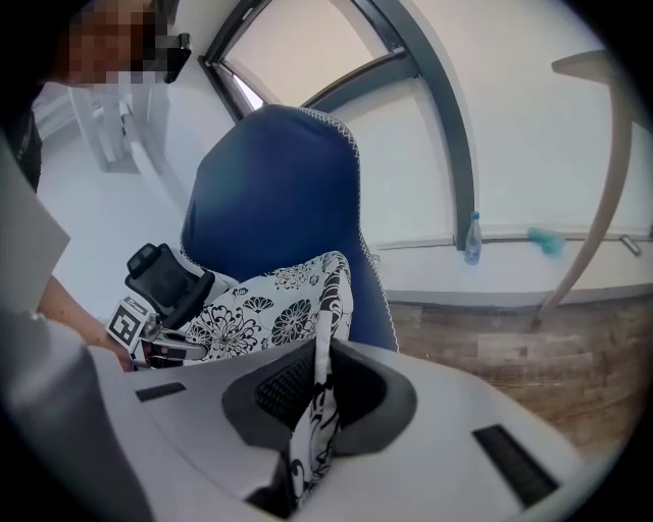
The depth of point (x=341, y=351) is 3.5 inches.
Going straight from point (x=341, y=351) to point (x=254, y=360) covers 2.1 inches.
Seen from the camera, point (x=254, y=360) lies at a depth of 2.9 inches.
